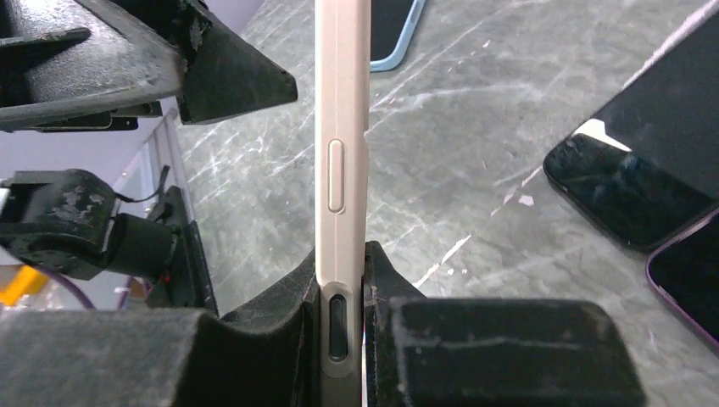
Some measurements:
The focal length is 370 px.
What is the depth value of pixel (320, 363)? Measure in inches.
3.6
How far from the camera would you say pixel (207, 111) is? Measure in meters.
0.202
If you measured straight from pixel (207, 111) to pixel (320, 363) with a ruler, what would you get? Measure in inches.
6.4
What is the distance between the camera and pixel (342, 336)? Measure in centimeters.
9.6
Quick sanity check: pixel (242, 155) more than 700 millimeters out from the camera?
Nope
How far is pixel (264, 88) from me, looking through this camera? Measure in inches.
7.4
